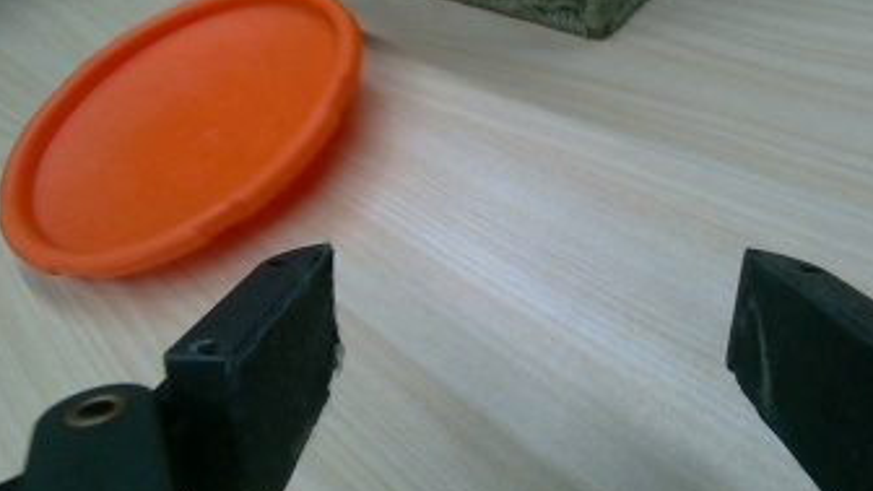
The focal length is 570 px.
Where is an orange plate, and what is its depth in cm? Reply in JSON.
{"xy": [188, 120], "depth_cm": 23.6}
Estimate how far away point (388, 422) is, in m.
0.142
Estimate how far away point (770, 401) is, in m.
0.086
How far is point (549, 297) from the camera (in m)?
0.154
